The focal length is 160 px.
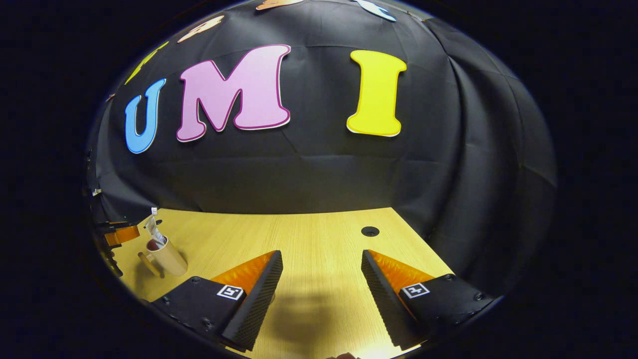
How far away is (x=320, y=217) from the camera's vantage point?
0.53m

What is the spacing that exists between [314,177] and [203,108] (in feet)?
1.37

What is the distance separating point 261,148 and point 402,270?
433 millimetres

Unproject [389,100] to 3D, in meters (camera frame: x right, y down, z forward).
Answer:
(0.197, -0.267, 0.364)

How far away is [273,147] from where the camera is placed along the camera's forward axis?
41.7cm

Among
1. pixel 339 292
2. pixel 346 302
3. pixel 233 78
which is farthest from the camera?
pixel 233 78

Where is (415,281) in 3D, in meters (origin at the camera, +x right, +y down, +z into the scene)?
(0.064, 0.074, 0.073)

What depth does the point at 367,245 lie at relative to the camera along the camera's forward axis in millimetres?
377

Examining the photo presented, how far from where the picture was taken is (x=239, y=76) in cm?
29.8

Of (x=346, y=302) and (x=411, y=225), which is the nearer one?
(x=346, y=302)

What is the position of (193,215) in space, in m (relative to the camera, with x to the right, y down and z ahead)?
(-0.529, 0.148, 0.515)

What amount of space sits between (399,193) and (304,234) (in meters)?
0.36

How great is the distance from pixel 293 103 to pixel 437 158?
20.06 inches

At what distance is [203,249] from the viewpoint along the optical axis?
33.6 centimetres

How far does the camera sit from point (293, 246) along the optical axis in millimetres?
389

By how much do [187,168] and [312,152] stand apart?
438mm

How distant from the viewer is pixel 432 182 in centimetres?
48.7

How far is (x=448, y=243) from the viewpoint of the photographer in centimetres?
42.4

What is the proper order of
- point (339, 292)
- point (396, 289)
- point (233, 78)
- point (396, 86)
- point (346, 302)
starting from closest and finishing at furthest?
point (396, 289) → point (346, 302) → point (339, 292) → point (233, 78) → point (396, 86)

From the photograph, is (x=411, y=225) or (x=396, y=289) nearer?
(x=396, y=289)

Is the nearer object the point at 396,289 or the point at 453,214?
the point at 396,289

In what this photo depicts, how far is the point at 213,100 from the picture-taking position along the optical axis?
1.037 ft

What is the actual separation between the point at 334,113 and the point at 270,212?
1.377ft
